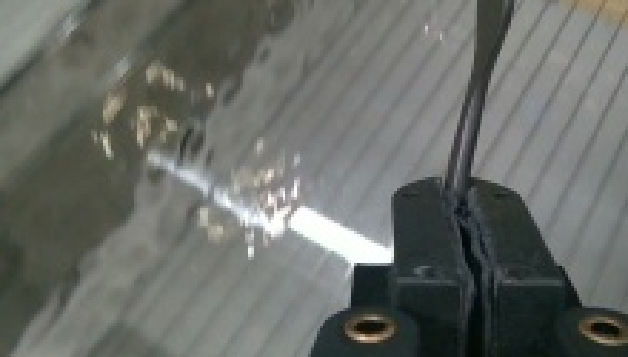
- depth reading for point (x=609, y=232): 201 mm.
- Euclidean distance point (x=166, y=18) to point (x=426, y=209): 116 mm.
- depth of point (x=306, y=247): 216 mm.
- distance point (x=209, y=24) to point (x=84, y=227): 70 mm.
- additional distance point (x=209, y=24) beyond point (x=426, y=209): 97 mm.
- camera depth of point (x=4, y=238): 168 mm.
